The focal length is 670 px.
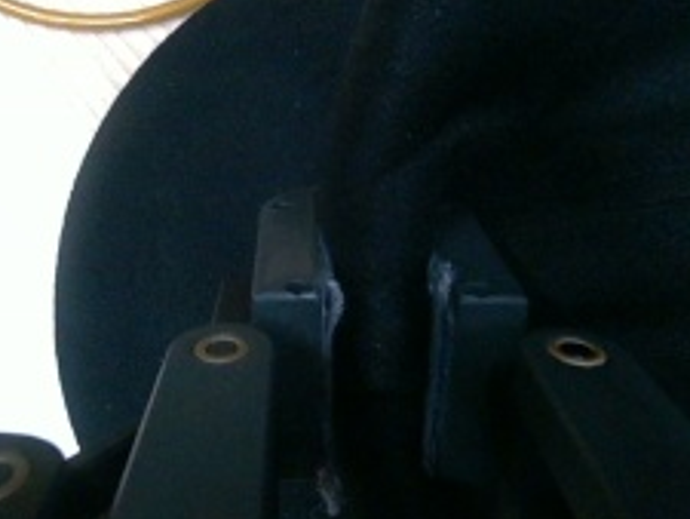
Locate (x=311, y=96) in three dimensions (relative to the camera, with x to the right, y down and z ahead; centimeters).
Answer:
(-0.9, -4.3, 17.6)

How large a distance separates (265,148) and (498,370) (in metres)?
0.11

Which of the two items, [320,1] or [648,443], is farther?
[320,1]

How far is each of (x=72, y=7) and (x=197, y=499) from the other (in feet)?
0.70

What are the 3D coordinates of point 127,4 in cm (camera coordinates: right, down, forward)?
(-7.6, -8.9, 22.4)

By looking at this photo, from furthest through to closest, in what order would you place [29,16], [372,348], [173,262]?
[29,16] > [173,262] > [372,348]

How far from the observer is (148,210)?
0.17 meters

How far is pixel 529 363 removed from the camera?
74 mm

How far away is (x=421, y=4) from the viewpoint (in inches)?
3.81

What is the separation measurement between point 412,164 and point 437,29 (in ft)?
0.07

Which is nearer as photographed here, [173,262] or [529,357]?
[529,357]

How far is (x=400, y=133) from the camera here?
3.94 inches

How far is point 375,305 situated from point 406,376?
1.1cm

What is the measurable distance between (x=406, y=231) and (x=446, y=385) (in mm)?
23

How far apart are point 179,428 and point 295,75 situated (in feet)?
0.43

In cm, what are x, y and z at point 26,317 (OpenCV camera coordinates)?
(-10.6, 2.0, 21.6)

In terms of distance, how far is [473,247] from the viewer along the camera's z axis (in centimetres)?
9.3

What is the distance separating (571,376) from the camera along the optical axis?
0.07 metres

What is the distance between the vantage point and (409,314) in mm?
95

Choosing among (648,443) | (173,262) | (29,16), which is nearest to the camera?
(648,443)

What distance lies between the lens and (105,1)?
0.731 feet

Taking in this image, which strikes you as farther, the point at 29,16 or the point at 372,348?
the point at 29,16

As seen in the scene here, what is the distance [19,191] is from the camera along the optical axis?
21.8 centimetres
